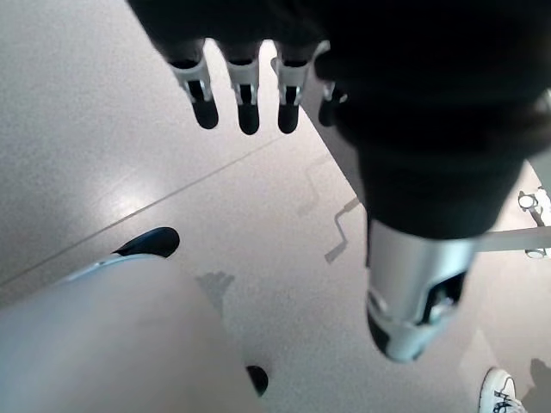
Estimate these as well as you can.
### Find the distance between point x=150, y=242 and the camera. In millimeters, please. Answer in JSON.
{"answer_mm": 576}

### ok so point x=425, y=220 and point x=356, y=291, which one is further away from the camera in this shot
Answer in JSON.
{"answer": "point x=356, y=291"}

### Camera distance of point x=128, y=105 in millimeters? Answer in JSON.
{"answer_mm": 651}

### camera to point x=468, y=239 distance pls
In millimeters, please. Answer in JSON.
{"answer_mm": 111}

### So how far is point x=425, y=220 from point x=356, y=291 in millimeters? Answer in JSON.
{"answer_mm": 671}

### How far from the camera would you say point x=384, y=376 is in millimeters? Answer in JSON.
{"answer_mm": 708}

